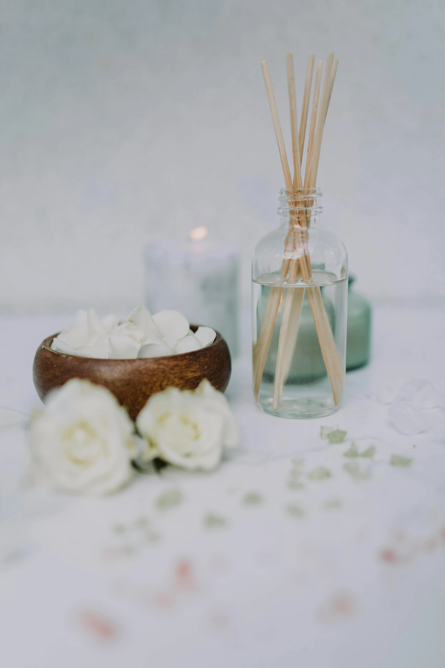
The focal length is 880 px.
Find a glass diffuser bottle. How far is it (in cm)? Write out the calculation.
Location: (300, 312)
Opposite edges: (298, 416), (300, 190)
Size in pixels = √((300 − 298)² + (416 − 190)²) = 226 px
Actual size ≈ 14.1 cm
Depth = focal length × actual size ÷ size in pixels = 880 × 14.1 ÷ 226 = 54.9 cm
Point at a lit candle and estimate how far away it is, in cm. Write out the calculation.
Location: (195, 282)
Opposite edges: (155, 242), (238, 348)
Size in pixels = √((238 − 155)² + (348 − 242)²) = 135 px
Actual size ≈ 10.0 cm
Depth = focal length × actual size ÷ size in pixels = 880 × 10.0 ÷ 135 = 65.2 cm
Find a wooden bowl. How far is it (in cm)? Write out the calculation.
Location: (134, 371)
Opposite edges: (33, 374), (230, 370)
Size in pixels = √((230 − 33)² + (374 − 370)²) = 197 px
Actual size ≈ 11.2 cm
Depth = focal length × actual size ÷ size in pixels = 880 × 11.2 ÷ 197 = 50.0 cm
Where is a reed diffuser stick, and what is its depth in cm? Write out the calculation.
Location: (294, 222)
Opposite edges: (275, 409), (291, 56)
Size in pixels = √((291 − 275)² + (409 − 56)²) = 353 px
Actual size ≈ 21.5 cm
Depth = focal length × actual size ÷ size in pixels = 880 × 21.5 ÷ 353 = 53.6 cm
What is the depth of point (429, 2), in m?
0.81
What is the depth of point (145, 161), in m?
0.85
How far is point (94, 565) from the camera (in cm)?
41.7
